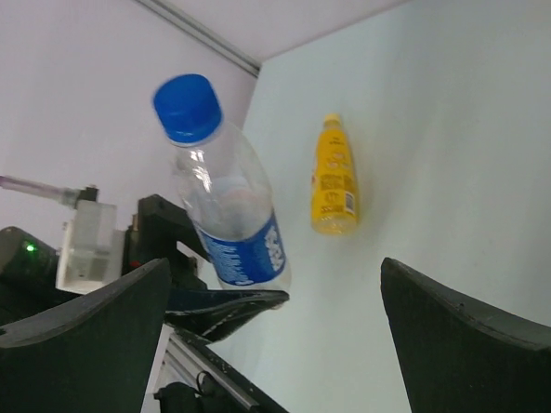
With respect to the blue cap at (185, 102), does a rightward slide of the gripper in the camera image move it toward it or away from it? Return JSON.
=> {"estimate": "away from it"}
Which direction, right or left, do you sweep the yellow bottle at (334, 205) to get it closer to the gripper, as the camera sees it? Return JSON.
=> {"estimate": "left"}
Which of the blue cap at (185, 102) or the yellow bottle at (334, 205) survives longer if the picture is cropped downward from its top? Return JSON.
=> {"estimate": "the yellow bottle"}
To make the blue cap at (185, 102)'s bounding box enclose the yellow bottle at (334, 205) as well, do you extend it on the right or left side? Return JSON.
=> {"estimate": "right"}
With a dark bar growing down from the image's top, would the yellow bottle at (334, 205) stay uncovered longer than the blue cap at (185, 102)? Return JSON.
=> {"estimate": "yes"}
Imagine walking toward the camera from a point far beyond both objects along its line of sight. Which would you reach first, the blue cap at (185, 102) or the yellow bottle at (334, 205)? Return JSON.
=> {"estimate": "the yellow bottle"}
